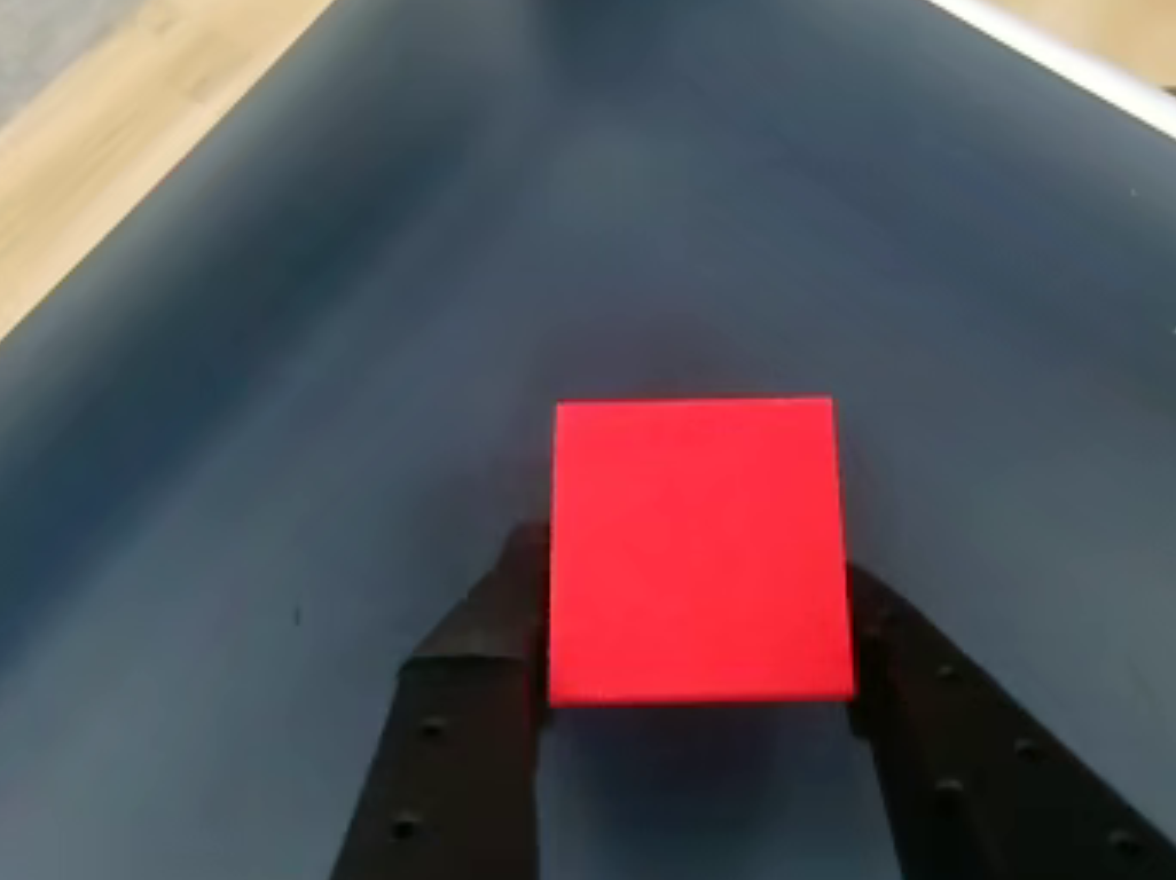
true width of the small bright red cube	35 mm
